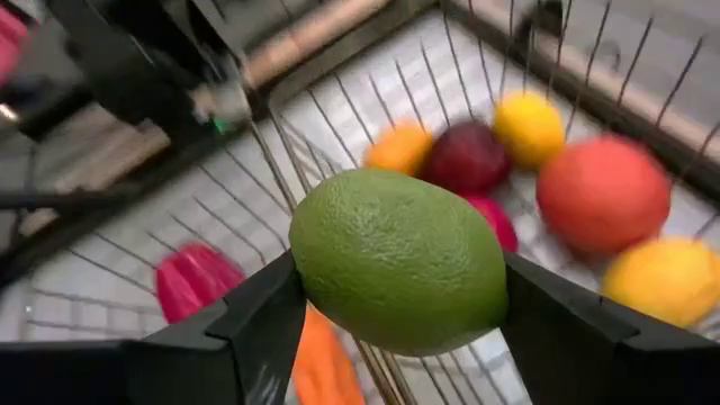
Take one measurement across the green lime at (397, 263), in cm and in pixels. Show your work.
Actual size ≈ 5.9 cm
Opposite edges: (290, 228), (507, 300)
Size in the image = √((507 − 290)² + (300 − 228)²) = 229 px
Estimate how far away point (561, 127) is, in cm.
29.9
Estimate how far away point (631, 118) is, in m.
0.300
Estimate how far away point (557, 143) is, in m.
0.296
